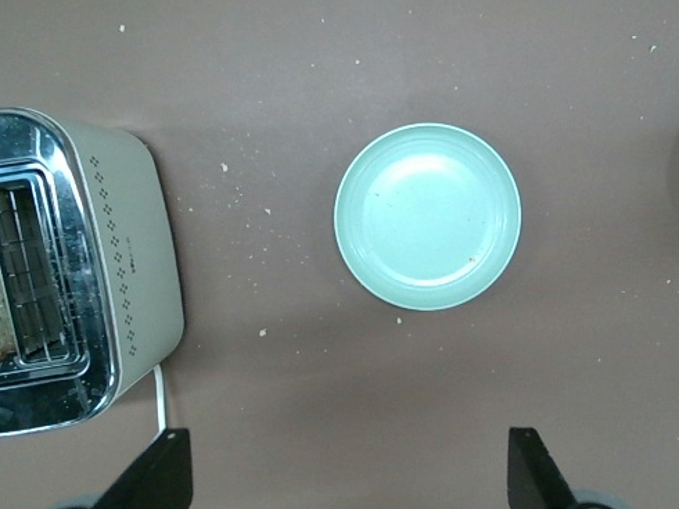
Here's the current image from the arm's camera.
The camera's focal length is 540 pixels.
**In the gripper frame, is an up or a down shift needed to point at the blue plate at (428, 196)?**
Up

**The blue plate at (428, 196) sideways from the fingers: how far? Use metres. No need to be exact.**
Right 0.06 m

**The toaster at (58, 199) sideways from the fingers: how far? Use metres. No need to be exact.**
Left 0.23 m

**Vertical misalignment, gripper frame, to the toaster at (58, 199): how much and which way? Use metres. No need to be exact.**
Up 0.07 m

